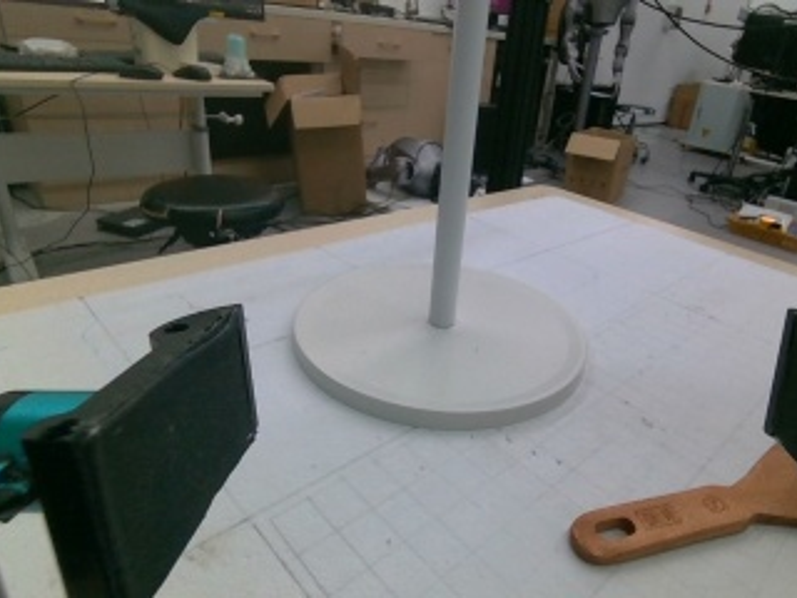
is the brown wooden handle seen at [621, 531] over 0.034 metres wide Answer: no
dist the smooth white stand seen at [432, 367] to the brown wooden handle seen at [621, 531]? Answer: 0.147 metres
Depth check: which is nearer the camera, the brown wooden handle seen at [621, 531] or the smooth white stand seen at [432, 367]? Answer: the brown wooden handle
